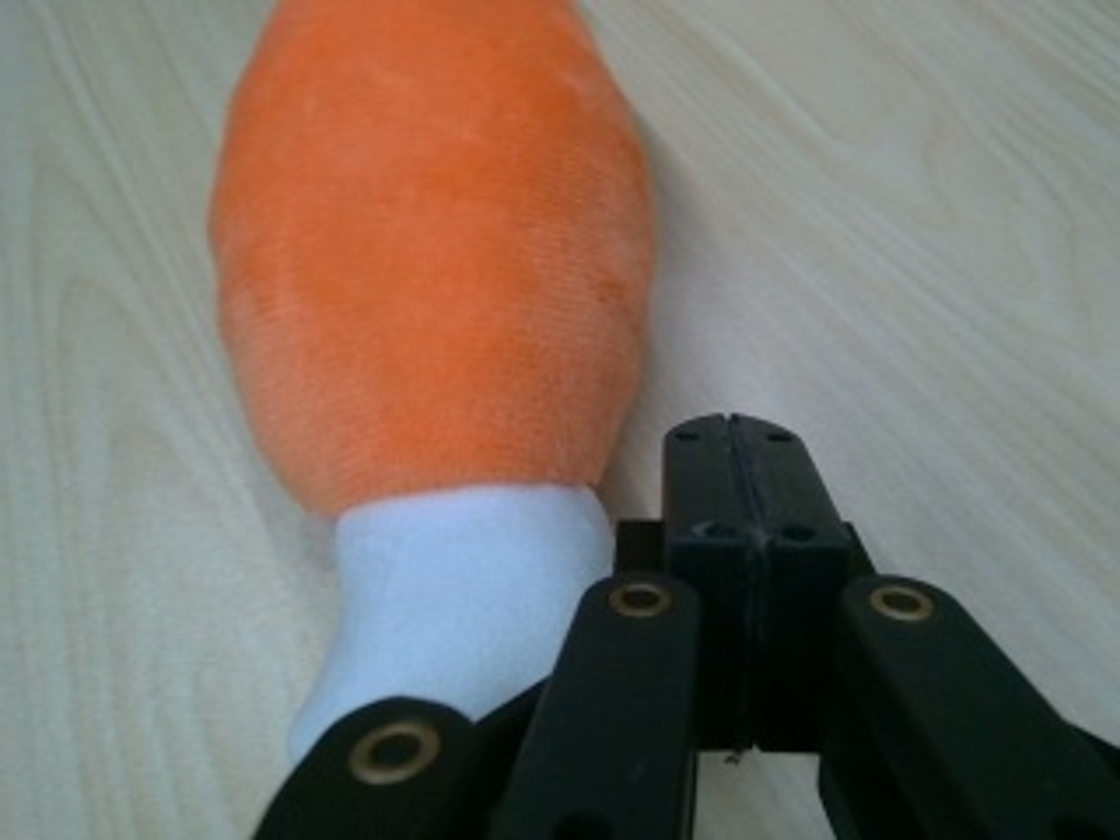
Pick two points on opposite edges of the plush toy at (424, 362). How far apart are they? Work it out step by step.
Physical size ~ 6.1 cm
Edge pixels: (239, 385), (642, 337)
Size in pixels = sqrt((642 - 239)**2 + (385 - 337)**2) = 406 px
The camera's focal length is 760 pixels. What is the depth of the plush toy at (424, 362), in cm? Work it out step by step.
Depth = focal length * physical size / size in pixels = 760 * 6.1 / 406 = 11.4 cm
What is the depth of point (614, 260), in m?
0.118
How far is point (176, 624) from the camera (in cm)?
13.0
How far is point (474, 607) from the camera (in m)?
0.083
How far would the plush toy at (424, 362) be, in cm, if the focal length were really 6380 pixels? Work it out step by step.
Depth = focal length * physical size / size in pixels = 6380 * 6.1 / 406 = 95.9 cm
